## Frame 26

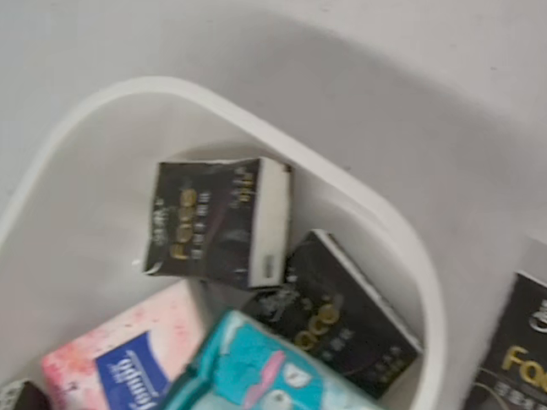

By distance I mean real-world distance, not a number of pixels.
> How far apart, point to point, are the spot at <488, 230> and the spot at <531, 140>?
Approx. 3.9 cm
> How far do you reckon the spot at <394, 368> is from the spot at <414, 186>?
Approx. 6.9 cm
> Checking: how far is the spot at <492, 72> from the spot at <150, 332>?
Approx. 17.0 cm
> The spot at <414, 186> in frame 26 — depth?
Approx. 23.1 cm
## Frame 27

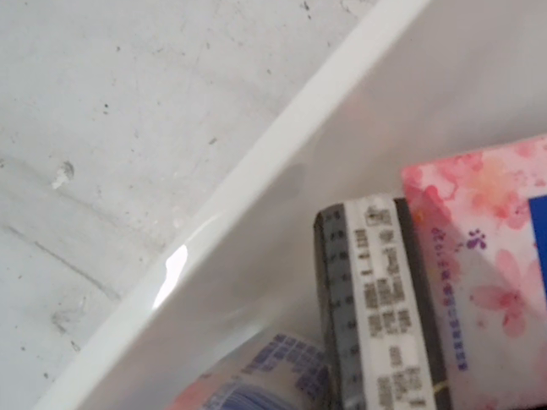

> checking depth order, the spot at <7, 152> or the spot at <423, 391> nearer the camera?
The spot at <423, 391>
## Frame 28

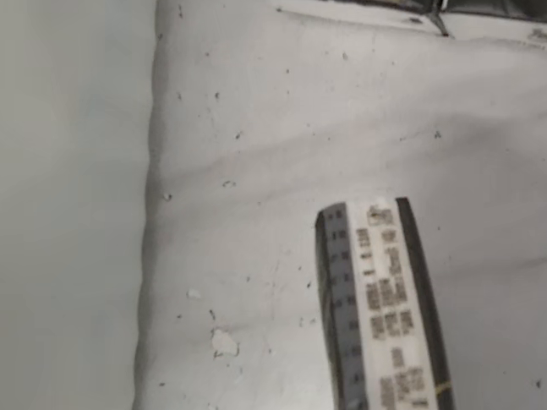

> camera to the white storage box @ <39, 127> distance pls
Approx. 13.4 cm
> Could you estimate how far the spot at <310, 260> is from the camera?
Approx. 15.5 cm
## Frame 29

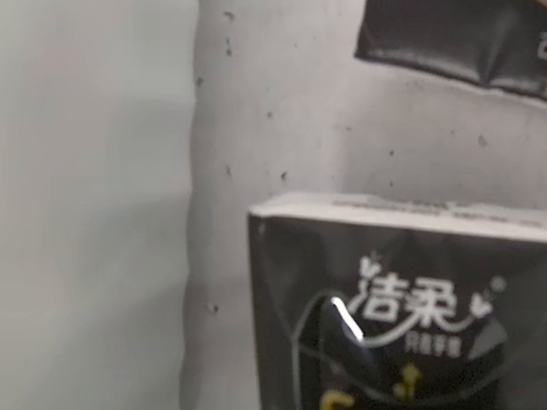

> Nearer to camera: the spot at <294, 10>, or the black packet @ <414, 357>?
The black packet @ <414, 357>
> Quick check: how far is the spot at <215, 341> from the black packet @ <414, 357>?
Approx. 6.1 cm
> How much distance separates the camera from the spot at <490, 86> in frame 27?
Approx. 13.3 cm
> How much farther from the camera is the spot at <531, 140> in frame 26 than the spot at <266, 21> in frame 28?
5.1 cm
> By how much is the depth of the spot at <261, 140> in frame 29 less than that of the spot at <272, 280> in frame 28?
4.5 cm
